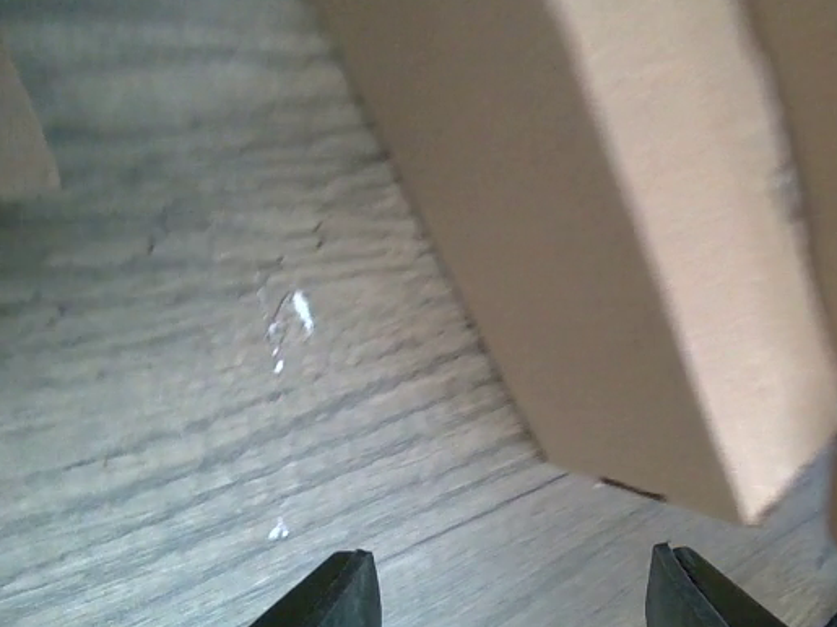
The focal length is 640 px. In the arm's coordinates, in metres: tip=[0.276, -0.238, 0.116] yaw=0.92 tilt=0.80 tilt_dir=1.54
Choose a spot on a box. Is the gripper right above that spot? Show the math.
Box: at (581, 122)
Where the gripper would land: (265, 478)
Gap right in the picture ≈ 0.038 m
Gap up in the picture ≈ 0.083 m
Picture right, in the arm's axes = (cos(yaw), sin(yaw)) = (cos(0.92), sin(0.92)) = (0.606, 0.796)
Picture up, in the arm's axes = (-sin(yaw), cos(yaw)) = (-0.796, 0.606)
Move = gap right × picture right + gap up × picture up = 0.038 × (0.606, 0.796) + 0.083 × (-0.796, 0.606) = (-0.043, 0.081) m
Target = tip + move = (0.276, -0.238) + (-0.043, 0.081) = (0.233, -0.157) m
Distance to move = √((-0.043)² + 0.081²) = 0.092 m
Lined up (within 0.02 m)? 0.092 ≥ 0.02, so no
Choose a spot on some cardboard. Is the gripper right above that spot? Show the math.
Cardboard: at (18, 158)
Where the gripper would land: (265, 478)
Gap right in the picture ≈ -0.056 m
Gap up in the picture ≈ 0.075 m
Picture right, in the arm's axes = (cos(yaw), sin(yaw)) = (cos(0.92), sin(0.92)) = (0.606, 0.796)
Picture up, in the arm's axes = (-sin(yaw), cos(yaw)) = (-0.796, 0.606)
Move = gap right × picture right + gap up × picture up = -0.056 × (0.606, 0.796) + 0.075 × (-0.796, 0.606) = (-0.094, 0.001) m
Target = tip + move = (0.276, -0.238) + (-0.094, 0.001) = (0.182, -0.237) m
Distance to move = √((-0.094)² + 0.001²) = 0.094 m
Lined up (within 0.02 m)? 0.094 ≥ 0.02, so no
